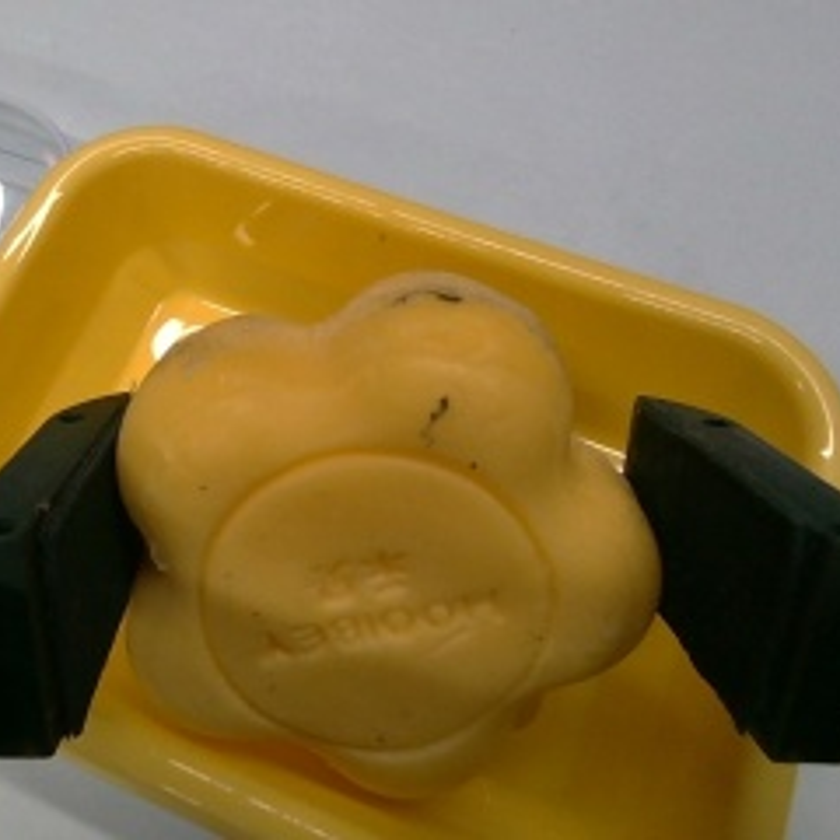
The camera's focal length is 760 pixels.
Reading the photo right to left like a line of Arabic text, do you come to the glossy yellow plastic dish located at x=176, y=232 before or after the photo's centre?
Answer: after
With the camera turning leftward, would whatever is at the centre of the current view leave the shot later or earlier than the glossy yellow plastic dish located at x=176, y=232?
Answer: earlier
